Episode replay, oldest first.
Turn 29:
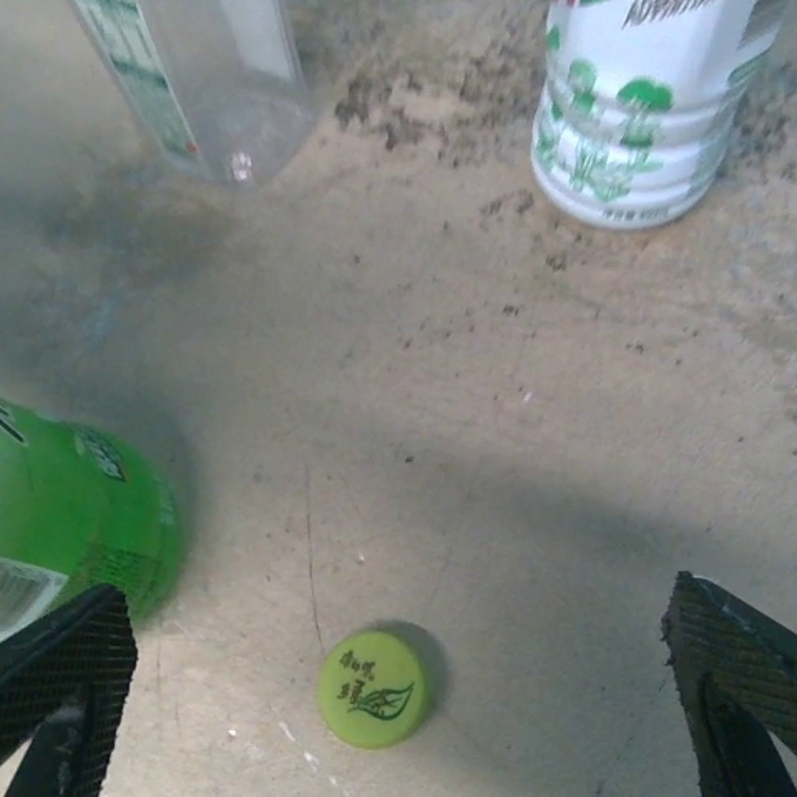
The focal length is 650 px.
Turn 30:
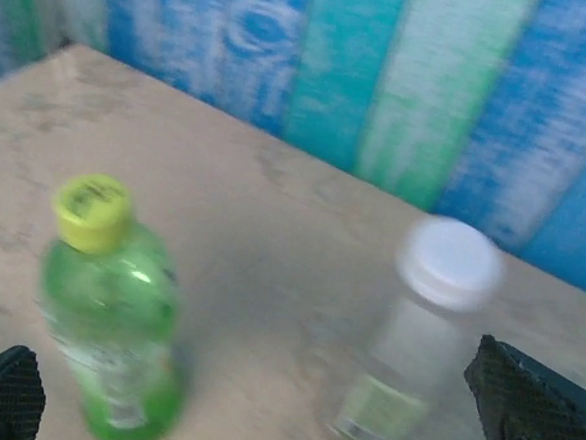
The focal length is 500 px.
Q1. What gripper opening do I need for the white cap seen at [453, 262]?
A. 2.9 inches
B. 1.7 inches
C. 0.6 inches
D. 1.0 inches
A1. B

